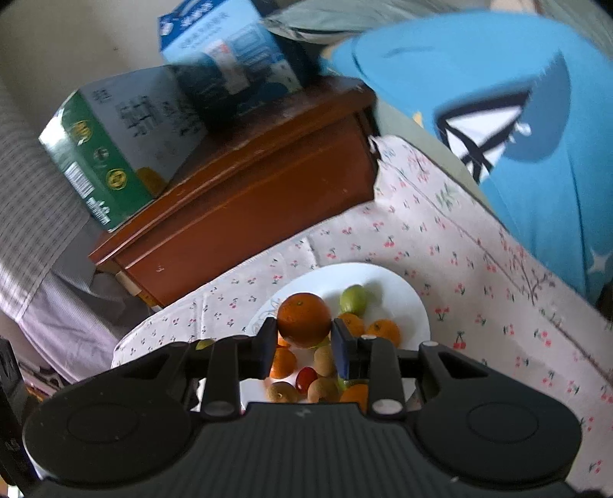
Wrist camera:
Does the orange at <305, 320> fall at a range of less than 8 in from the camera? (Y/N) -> Y
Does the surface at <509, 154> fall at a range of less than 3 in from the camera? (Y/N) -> N
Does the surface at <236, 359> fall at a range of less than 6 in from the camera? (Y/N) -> Y
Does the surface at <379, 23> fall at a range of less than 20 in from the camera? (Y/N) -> Y
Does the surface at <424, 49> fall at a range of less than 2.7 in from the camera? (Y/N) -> N
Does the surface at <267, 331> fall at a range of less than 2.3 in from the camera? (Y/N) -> N
